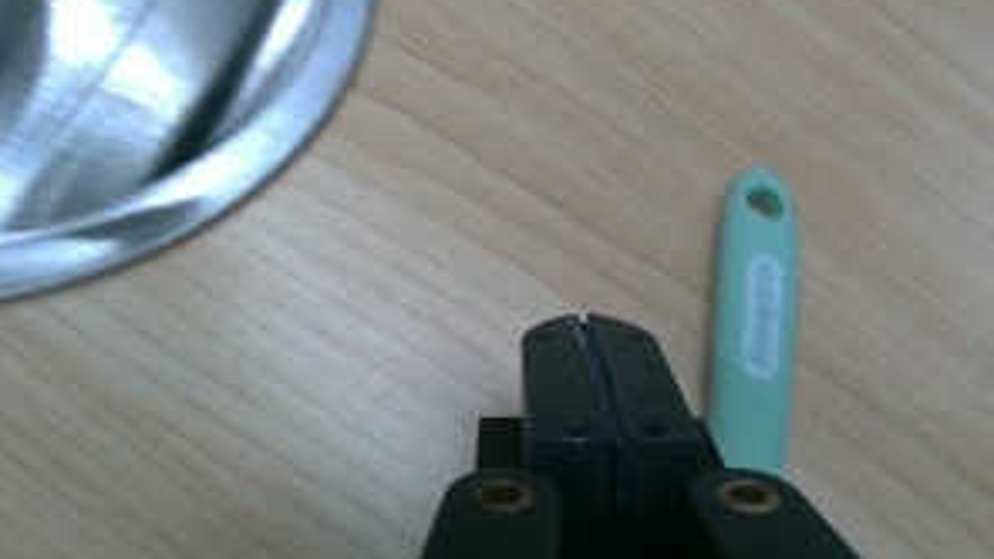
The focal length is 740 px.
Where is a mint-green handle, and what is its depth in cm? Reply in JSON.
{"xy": [756, 264], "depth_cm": 13.8}
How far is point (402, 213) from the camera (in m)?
0.136
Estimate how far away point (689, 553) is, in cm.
7.1
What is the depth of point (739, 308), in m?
0.135
